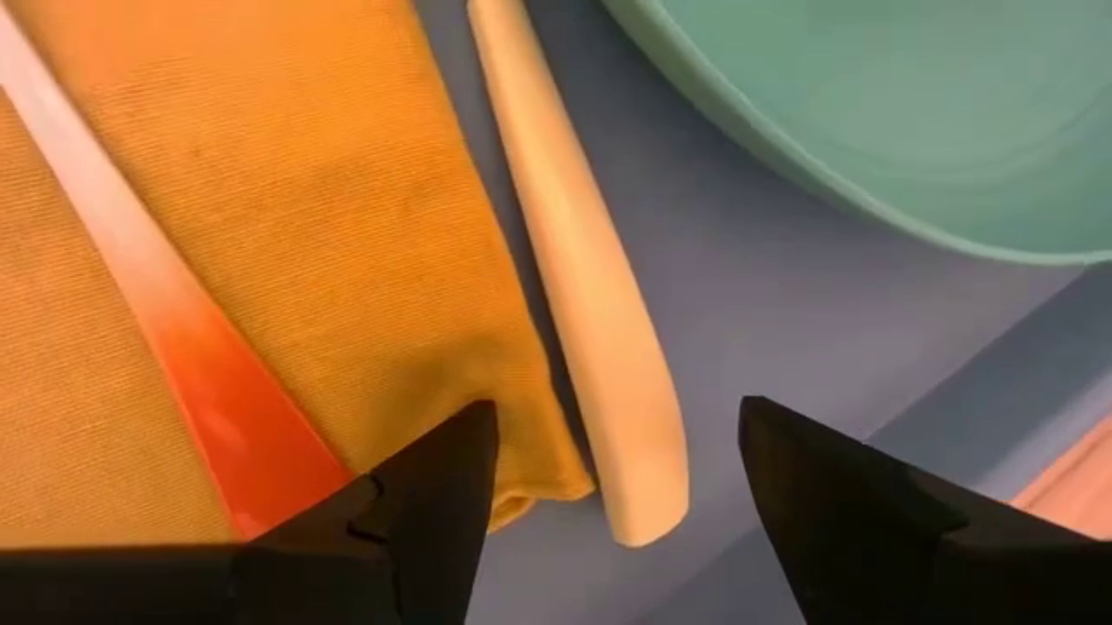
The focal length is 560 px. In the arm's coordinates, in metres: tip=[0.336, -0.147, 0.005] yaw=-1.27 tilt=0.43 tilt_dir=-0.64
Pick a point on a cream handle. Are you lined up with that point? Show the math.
Cream handle: pixel (603, 327)
Where the gripper would land: (606, 413)
Error right in the picture ≈ 0.000 m
Error up in the picture ≈ 0.017 m
Picture right, in the arm's axes = (cos(yaw), sin(yaw)) = (cos(-1.27), sin(-1.27)) = (0.296, -0.955)
Picture up, in the arm's axes = (-sin(yaw), cos(yaw)) = (0.955, 0.296)
Move = error right * picture right + error up * picture up = 0.000 * (0.296, -0.955) + 0.017 * (0.955, 0.296) = (0.016, 0.005) m
Goal = tip + move = (0.336, -0.147) + (0.016, 0.005) = (0.352, -0.142) m
Distance to move = sqrt(0.016^2 + 0.005^2) = 0.017 m
Lined up (within 0.02 m)? 0.017 < 0.02, so yes
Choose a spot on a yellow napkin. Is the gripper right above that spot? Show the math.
Yellow napkin: pixel (264, 105)
Where the gripper would land: (606, 413)
Error right in the picture ≈ -0.059 m
Error up in the picture ≈ 0.057 m
Picture right, in the arm's axes = (cos(yaw), sin(yaw)) = (cos(-1.27), sin(-1.27)) = (0.296, -0.955)
Picture up, in the arm's axes = (-sin(yaw), cos(yaw)) = (0.955, 0.296)
Move = error right * picture right + error up * picture up = -0.059 * (0.296, -0.955) + 0.057 * (0.955, 0.296) = (0.037, 0.073) m
Goal = tip + move = (0.336, -0.147) + (0.037, 0.073) = (0.373, -0.074) m
Distance to move = sqrt(0.037^2 + 0.073^2) = 0.082 m
Lined up (within 0.02 m)? 0.082 >= 0.02, so no
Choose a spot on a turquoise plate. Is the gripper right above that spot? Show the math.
Turquoise plate: pixel (925, 105)
Where the gripper would land: (606, 413)
Error right in the picture ≈ 0.086 m
Error up in the picture ≈ 0.068 m
Picture right, in the arm's axes = (cos(yaw), sin(yaw)) = (cos(-1.27), sin(-1.27)) = (0.296, -0.955)
Picture up, in the arm's axes = (-sin(yaw), cos(yaw)) = (0.955, 0.296)
Move = error right * picture right + error up * picture up = 0.086 * (0.296, -0.955) + 0.068 * (0.955, 0.296) = (0.090, -0.062) m
Goal = tip + move = (0.336, -0.147) + (0.090, -0.062) = (0.426, -0.209) m
Distance to move = sqrt(0.090^2 + (-0.062)^2) = 0.109 m
Lined up (within 0.02 m)? 0.109 >= 0.02, so no
